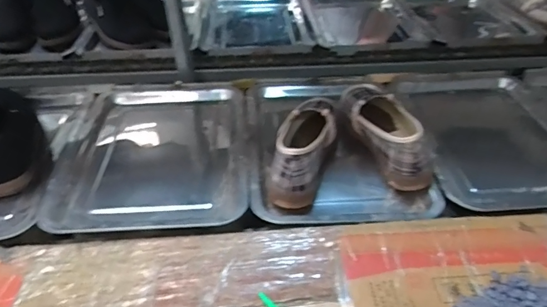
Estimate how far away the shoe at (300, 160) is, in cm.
61.0
